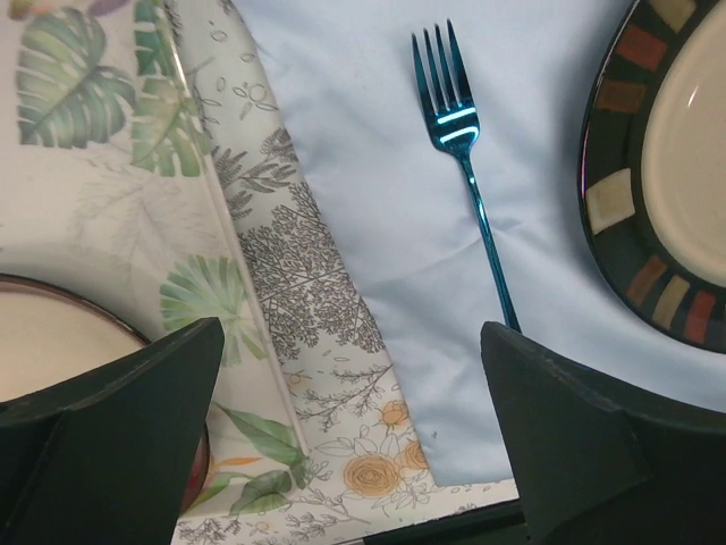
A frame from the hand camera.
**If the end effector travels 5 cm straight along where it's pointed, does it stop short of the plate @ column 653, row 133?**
Yes

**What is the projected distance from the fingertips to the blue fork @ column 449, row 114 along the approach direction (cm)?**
10.9 cm

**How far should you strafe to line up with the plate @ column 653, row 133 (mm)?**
136 mm right

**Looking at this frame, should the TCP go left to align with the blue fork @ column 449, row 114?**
No

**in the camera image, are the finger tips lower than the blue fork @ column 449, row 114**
Yes

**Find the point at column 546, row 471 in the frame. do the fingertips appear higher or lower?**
Higher

